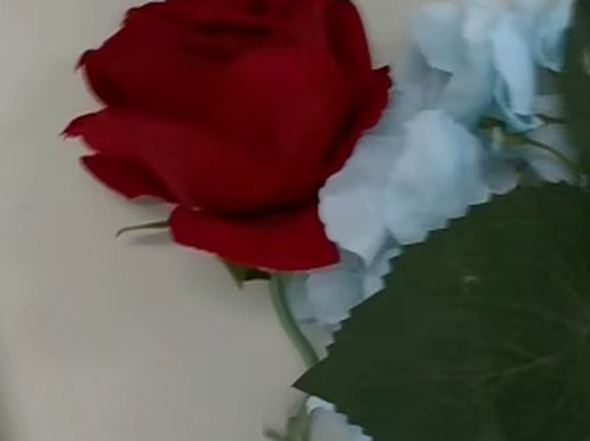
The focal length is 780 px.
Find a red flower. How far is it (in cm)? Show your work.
Location: (245, 112)
Endpoints: (84, 55), (355, 141)
Apparent size = sqrt((355 - 84)**2 + (141 - 55)**2) = 284 px
Physical size ~ 7.4 cm
Distance = focal length * physical size / apparent size = 780 * 7.4 / 284 = 20.3 cm
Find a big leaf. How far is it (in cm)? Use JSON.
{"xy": [503, 350], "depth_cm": 19.9}
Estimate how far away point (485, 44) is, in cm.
22.5
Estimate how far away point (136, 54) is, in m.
0.199
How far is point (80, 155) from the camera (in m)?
0.244
